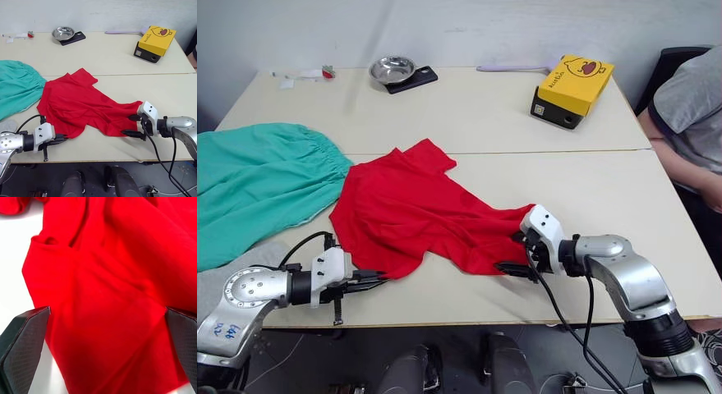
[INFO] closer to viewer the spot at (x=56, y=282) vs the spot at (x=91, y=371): The spot at (x=91, y=371).
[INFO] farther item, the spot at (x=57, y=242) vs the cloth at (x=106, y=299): The spot at (x=57, y=242).
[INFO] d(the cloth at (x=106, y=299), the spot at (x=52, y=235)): 3in.
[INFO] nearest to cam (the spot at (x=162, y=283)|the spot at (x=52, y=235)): The spot at (x=162, y=283).
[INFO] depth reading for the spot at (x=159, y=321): 4in.
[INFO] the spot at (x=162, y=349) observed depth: 4in.
